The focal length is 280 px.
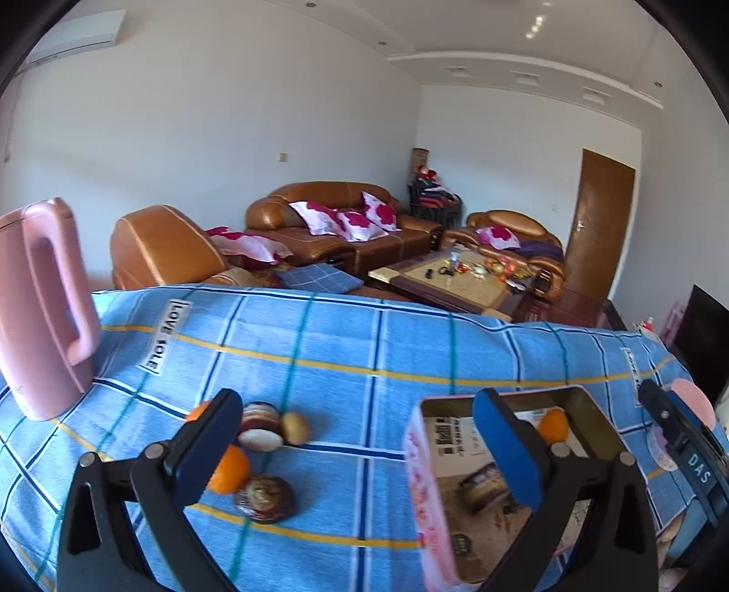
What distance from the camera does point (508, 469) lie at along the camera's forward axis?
0.232 ft

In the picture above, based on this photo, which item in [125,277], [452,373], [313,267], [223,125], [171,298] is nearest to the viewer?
[452,373]

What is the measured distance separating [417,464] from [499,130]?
4462 mm

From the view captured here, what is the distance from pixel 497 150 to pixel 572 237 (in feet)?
5.449

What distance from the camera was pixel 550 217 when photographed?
3057 mm

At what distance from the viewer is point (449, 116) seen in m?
3.379

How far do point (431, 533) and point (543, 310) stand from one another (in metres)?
3.090

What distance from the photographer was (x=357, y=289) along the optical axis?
1.401 m

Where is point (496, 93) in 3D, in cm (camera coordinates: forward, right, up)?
(280.5, 208.6, 325.1)

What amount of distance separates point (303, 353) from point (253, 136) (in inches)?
96.52

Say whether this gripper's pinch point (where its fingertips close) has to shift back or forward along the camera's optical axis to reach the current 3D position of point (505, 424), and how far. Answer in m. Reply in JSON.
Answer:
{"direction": "back", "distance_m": 0.052}

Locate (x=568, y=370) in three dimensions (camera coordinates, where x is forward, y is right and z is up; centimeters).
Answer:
(26.0, 25.6, -7.1)

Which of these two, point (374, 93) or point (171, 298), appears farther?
point (374, 93)

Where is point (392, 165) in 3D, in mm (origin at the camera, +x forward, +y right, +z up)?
(3576, 506, 2082)

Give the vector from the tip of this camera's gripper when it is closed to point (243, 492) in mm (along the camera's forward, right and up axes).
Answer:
(14, -74, -85)

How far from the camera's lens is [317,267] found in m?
1.477

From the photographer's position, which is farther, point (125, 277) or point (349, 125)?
point (349, 125)

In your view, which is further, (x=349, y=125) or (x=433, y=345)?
(x=349, y=125)

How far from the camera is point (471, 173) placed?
3.526m

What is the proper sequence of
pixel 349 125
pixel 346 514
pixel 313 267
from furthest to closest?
1. pixel 349 125
2. pixel 313 267
3. pixel 346 514

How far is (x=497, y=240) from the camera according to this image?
2.881 metres

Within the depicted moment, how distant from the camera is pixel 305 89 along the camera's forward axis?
6.868ft

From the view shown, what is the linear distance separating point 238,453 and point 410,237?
2.819 metres

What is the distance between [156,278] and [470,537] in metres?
1.001

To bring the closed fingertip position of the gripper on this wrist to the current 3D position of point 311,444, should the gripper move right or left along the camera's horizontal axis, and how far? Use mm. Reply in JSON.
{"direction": "left", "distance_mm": 37}

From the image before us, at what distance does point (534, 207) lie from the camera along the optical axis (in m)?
3.155

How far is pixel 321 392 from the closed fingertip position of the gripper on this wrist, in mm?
125
